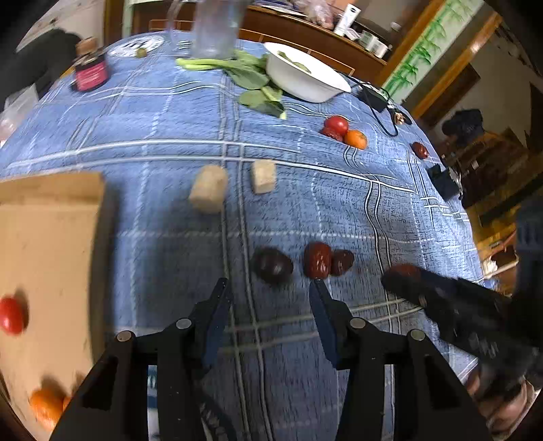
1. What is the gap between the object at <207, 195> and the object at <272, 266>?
4cm
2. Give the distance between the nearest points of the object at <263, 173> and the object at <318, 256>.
5cm
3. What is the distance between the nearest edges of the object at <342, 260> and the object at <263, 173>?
7cm
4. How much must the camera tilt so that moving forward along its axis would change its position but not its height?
58 deg
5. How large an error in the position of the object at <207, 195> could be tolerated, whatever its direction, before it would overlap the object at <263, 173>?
2cm
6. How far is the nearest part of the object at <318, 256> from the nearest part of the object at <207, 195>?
7cm
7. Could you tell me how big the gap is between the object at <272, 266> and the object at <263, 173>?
5cm
